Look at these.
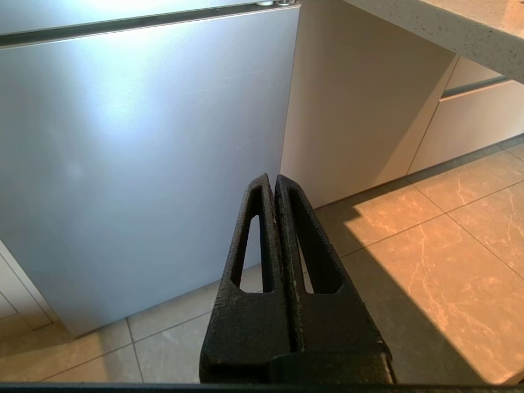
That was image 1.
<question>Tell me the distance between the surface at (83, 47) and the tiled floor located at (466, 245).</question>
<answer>About 124.6 centimeters</answer>
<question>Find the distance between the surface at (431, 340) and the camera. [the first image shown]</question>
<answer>About 97.7 centimeters</answer>
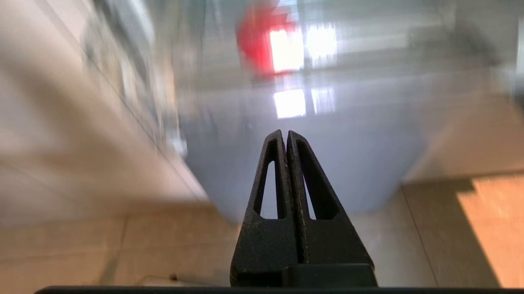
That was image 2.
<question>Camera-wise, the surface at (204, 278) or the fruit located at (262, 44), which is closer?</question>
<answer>The fruit located at (262, 44)</answer>
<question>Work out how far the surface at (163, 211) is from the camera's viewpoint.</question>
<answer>About 107.2 centimeters</answer>
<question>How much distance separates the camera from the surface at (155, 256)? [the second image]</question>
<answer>About 104.7 centimeters</answer>
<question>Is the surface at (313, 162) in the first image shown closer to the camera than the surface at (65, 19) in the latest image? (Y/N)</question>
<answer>N</answer>
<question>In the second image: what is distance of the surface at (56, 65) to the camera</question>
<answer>About 47.5 centimeters</answer>
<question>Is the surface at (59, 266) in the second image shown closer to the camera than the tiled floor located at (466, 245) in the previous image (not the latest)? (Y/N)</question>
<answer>Y</answer>
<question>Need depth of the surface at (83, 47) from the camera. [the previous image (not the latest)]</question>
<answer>About 49.3 centimeters</answer>
